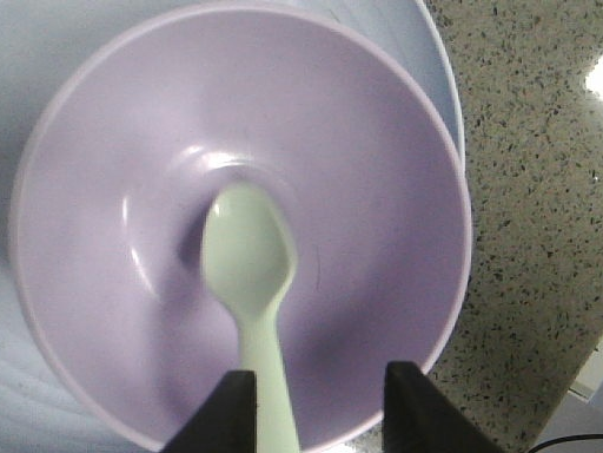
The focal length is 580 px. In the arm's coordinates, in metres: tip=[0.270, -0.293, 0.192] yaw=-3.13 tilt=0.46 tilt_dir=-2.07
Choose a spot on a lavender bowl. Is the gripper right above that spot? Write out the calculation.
Lavender bowl: at (209, 97)
Where the gripper would land: (281, 364)
Gap right in the picture ≈ -0.020 m
Gap up in the picture ≈ 0.081 m
Picture right, in the arm's axes = (cos(yaw), sin(yaw)) = (cos(-3.13), sin(-3.13)) = (-1.000, -0.012)
Picture up, in the arm's axes = (-sin(yaw), cos(yaw)) = (0.012, -1.000)
Move = gap right × picture right + gap up × picture up = -0.020 × (-1.000, -0.012) + 0.081 × (0.012, -1.000) = (0.021, -0.081) m
Goal = tip + move = (0.270, -0.293) + (0.021, -0.081) = (0.291, -0.374) m
Length of the move = √(0.021² + (-0.081)²) = 0.084 m
Lined up (within 0.02 m)? 0.084 ≥ 0.02, so no
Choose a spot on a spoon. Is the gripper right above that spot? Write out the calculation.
Spoon: at (249, 254)
Where the gripper would land: (281, 364)
Gap right in the picture ≈ -0.005 m
Gap up in the picture ≈ 0.032 m
Picture right, in the arm's axes = (cos(yaw), sin(yaw)) = (cos(-3.13), sin(-3.13)) = (-1.000, -0.012)
Picture up, in the arm's axes = (-sin(yaw), cos(yaw)) = (0.012, -1.000)
Move = gap right × picture right + gap up × picture up = -0.005 × (-1.000, -0.012) + 0.032 × (0.012, -1.000) = (0.005, -0.032) m
Goal = tip + move = (0.270, -0.293) + (0.005, -0.032) = (0.275, -0.325) m
Length of the move = √(0.005² + (-0.032)²) = 0.032 m
Lined up (within 0.02 m)? 0.032 ≥ 0.02, so no
